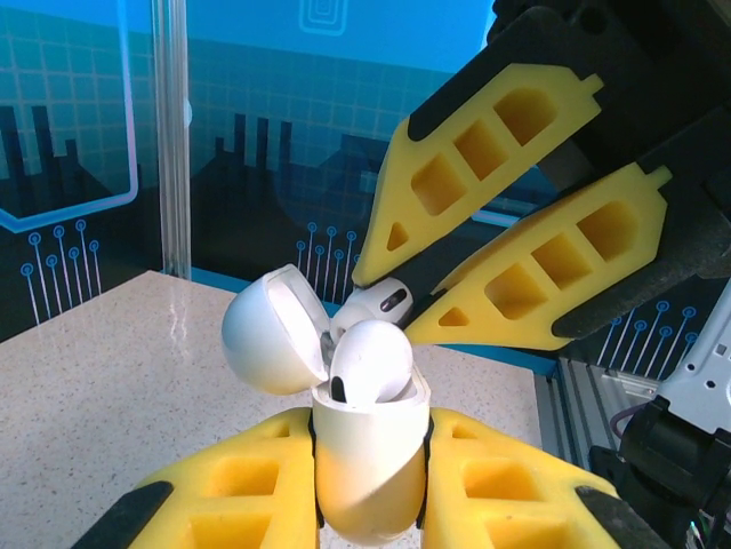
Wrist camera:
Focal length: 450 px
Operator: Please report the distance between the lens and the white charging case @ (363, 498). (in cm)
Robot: Roughly 7.4 cm.
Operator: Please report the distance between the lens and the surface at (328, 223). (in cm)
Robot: Roughly 77.5 cm.
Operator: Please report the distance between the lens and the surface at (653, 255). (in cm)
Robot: Roughly 9.0 cm.
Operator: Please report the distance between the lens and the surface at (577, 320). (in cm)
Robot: Roughly 9.5 cm.
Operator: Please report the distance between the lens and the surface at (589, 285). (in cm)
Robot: Roughly 9.4 cm.
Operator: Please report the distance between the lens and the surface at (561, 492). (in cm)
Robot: Roughly 6.4 cm.
